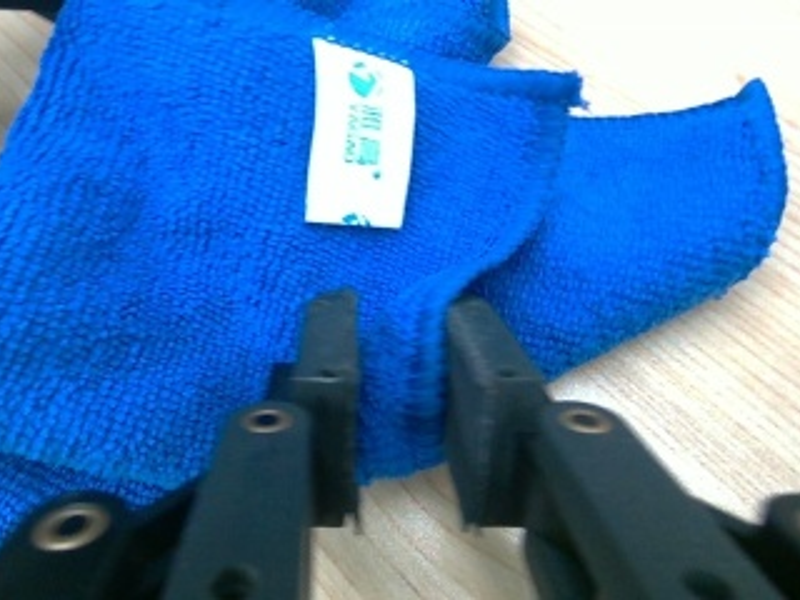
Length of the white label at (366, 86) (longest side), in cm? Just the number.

3.0

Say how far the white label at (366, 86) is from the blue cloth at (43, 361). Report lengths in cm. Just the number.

6.9

